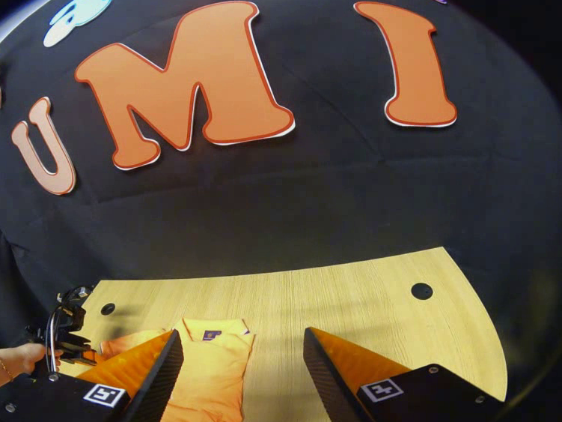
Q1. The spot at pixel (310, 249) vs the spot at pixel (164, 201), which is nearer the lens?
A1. The spot at pixel (164, 201).

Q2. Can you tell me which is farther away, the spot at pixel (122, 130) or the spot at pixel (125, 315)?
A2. The spot at pixel (125, 315).

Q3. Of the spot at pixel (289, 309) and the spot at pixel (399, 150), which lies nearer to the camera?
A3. The spot at pixel (399, 150).

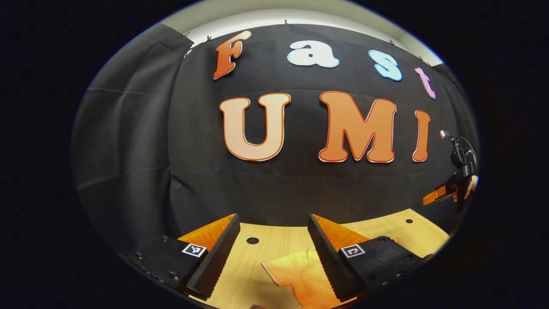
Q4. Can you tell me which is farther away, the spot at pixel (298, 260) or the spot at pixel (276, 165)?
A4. The spot at pixel (276, 165).

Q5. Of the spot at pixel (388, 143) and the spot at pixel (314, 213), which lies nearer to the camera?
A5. The spot at pixel (388, 143).

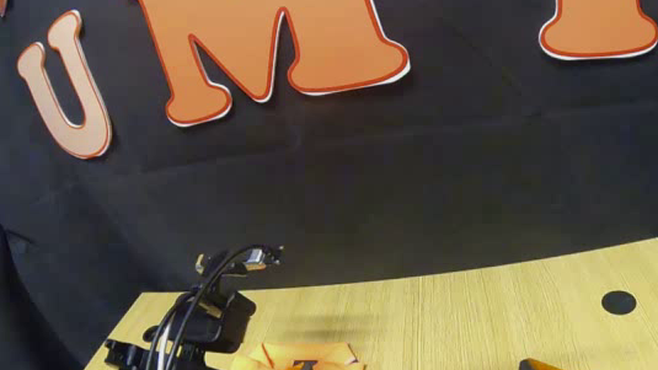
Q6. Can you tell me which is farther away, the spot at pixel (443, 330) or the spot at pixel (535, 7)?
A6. The spot at pixel (443, 330).

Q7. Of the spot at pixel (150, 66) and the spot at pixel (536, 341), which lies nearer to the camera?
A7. The spot at pixel (536, 341).

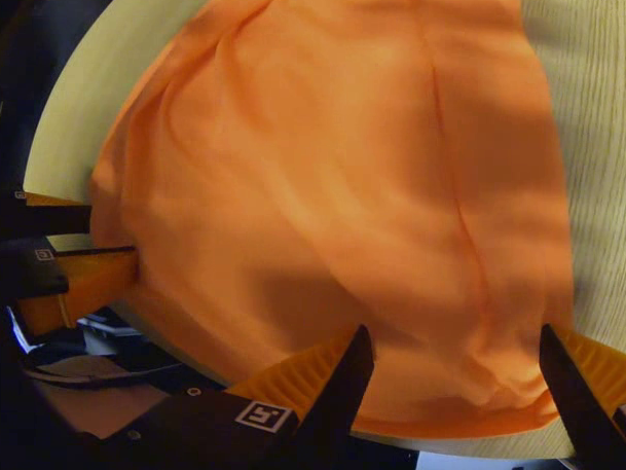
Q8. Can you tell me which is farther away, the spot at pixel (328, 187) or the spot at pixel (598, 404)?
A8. The spot at pixel (328, 187).

